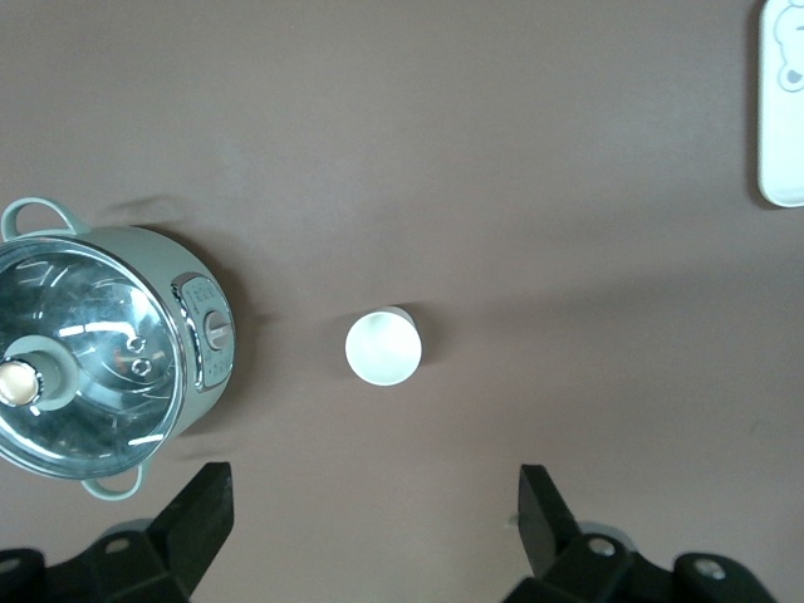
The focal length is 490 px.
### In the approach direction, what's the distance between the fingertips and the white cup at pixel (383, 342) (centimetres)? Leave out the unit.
34.0

